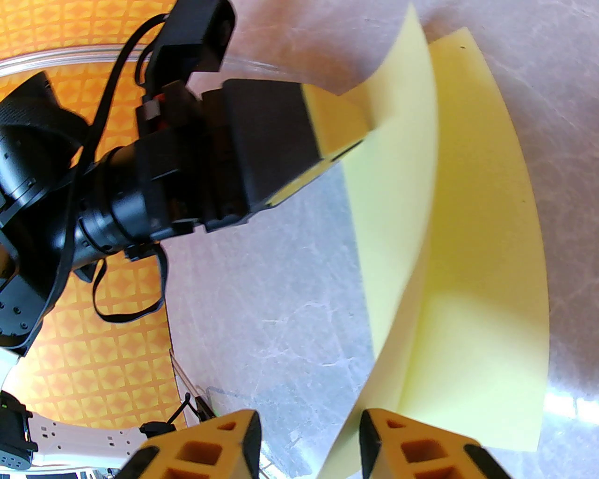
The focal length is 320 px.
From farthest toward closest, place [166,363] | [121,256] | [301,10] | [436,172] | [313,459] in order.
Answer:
[166,363]
[121,256]
[313,459]
[301,10]
[436,172]

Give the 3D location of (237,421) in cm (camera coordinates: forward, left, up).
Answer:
(7.7, 1.9, -4.6)

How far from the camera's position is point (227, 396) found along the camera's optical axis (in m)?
0.382

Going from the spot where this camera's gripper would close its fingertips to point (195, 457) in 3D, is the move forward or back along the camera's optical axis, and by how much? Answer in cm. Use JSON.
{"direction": "back", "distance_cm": 2.0}

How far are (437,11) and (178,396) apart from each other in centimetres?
86.1

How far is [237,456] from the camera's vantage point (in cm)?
6.2

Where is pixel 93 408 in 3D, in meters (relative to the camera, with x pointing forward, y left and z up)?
(0.563, 0.523, -0.372)

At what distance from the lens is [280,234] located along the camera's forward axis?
233 millimetres

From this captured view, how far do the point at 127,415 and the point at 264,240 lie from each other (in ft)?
2.280

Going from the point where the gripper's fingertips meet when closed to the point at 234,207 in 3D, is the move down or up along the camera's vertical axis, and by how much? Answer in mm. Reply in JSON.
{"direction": "up", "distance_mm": 69}

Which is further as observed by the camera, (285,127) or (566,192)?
(285,127)

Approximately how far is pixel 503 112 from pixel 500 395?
0.391 ft

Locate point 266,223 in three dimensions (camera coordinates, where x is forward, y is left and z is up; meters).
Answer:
(0.248, 0.030, 0.027)

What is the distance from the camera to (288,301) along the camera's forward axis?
234 mm

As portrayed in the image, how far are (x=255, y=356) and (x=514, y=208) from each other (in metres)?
0.260

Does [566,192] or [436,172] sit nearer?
[566,192]

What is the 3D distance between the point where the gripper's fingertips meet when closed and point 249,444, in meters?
0.023

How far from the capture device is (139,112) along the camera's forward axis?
106 mm

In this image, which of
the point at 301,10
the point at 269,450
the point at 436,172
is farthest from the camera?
the point at 269,450

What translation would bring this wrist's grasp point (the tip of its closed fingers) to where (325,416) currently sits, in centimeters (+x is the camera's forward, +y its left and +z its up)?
(12.3, -1.3, -7.0)

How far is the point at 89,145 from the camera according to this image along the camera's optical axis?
4.91 inches

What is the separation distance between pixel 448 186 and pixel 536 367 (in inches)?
3.43

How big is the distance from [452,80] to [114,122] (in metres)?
0.689

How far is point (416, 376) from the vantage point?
0.477ft

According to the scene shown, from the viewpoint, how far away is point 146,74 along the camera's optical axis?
0.127 meters

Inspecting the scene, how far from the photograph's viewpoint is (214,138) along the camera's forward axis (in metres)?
0.123

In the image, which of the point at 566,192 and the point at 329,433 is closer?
the point at 566,192
